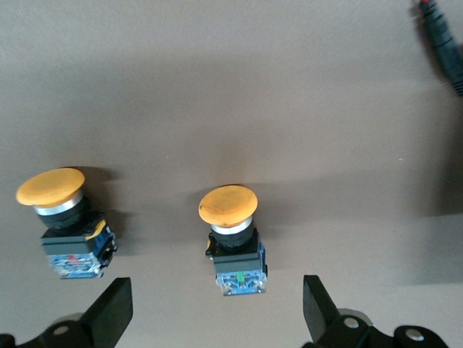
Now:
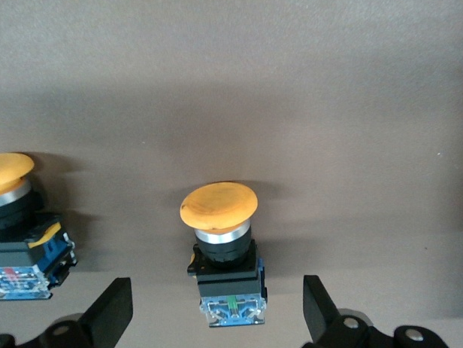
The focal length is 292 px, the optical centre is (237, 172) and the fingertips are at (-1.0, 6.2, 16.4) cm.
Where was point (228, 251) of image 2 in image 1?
[236, 240]
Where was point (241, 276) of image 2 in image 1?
[247, 257]
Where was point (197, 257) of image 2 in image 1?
[212, 244]
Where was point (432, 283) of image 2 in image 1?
[400, 258]
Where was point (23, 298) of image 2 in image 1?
[82, 277]
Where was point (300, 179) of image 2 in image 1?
[291, 181]
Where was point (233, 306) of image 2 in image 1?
[241, 279]
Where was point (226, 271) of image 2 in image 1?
[235, 254]
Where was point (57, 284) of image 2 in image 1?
[105, 265]
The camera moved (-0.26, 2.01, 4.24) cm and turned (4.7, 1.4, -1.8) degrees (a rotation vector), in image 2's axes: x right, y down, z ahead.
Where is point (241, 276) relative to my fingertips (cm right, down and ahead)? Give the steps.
Match in image 1: (247, 257)
Lens distortion: small
Without the rotation = (247, 257) rotated by (-4.7, -1.4, 1.8) degrees = (237, 284)
Shift in y = 284 - 276 = 8 px, too small to triangulate
Depth by eye ≈ 14.9 cm
Right of the camera = (x - centre x) · depth / focal length = (241 - 237) · 14.9 / 292 = 0.2 cm
Down from the camera = (y - centre y) · depth / focal length = (276 - 172) · 14.9 / 292 = 5.3 cm
Offset = (right, down, depth) - fingertips = (0.2, 5.3, 14.9) - (-1.0, 6.2, 16.4) = (1.2, -0.9, -1.5) cm
If I closed now, would that point be between the fingertips? maybe
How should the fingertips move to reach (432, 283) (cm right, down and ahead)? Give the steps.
Match in image 1: (400, 258)
Lens distortion: small
Without the rotation = (400, 258) rotated by (-4.7, -1.4, 1.8) degrees = (392, 289)
Shift in x = 392 - 432 = -40 px
Pixels from centre = 392 - 237 = 155 px
Depth = (focal length · move right - pixels from centre · move ahead) / shift = (292 · (-0.26) - 155 · 4.24) / (-40) = (-75.92 - 657.2) / (-40) = -733.12 / (-40) = 18.3 cm
Right of the camera ≈ 12.4 cm
Down from the camera ≈ 7.0 cm
Offset = (right, down, depth) - fingertips = (12.4, 7.0, 18.3) - (-1.0, 6.2, 16.4) = (13.4, 0.8, 1.9) cm
If I closed now, would that point be between the fingertips? no
